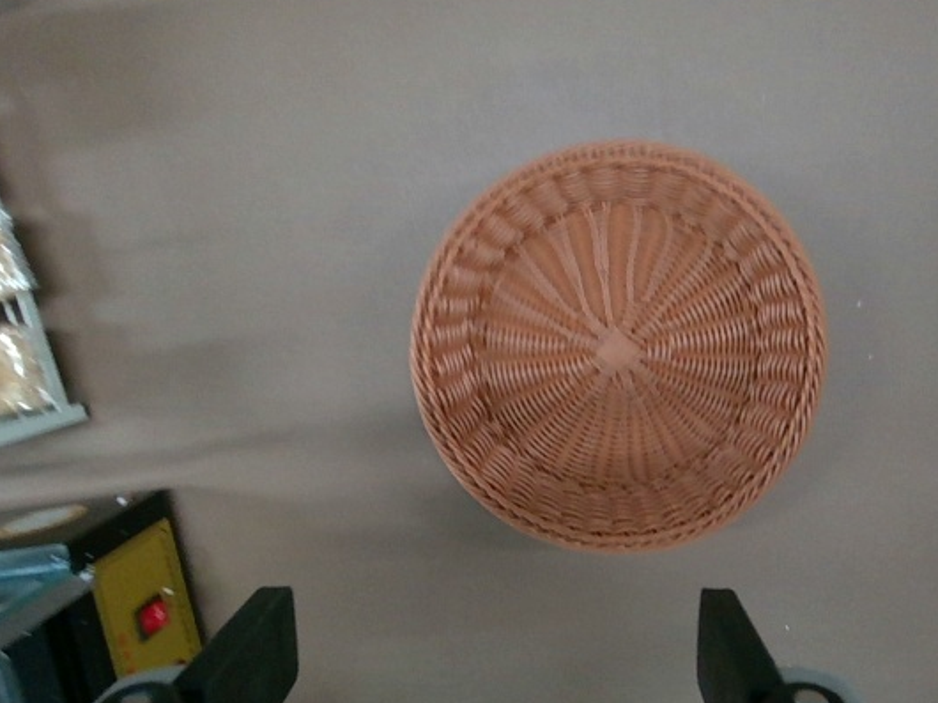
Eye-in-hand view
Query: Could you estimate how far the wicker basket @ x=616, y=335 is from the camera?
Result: 52.7 centimetres
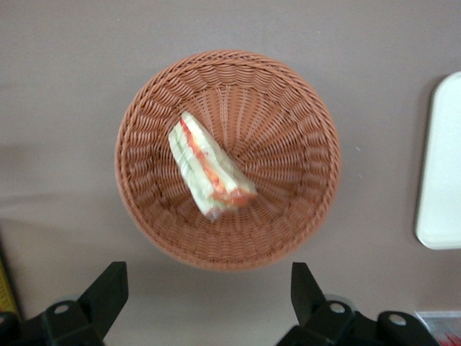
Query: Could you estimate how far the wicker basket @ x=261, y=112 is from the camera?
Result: 38.5 centimetres
